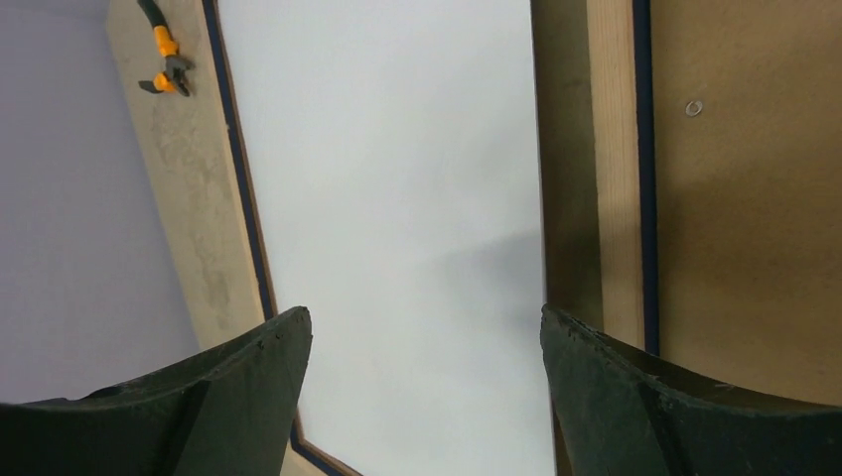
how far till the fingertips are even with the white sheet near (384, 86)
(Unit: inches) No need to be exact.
6 inches
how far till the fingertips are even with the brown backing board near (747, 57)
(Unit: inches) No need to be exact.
2 inches
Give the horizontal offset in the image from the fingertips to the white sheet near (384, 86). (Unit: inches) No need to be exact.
1 inch to the left
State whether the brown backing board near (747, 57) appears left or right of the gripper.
right
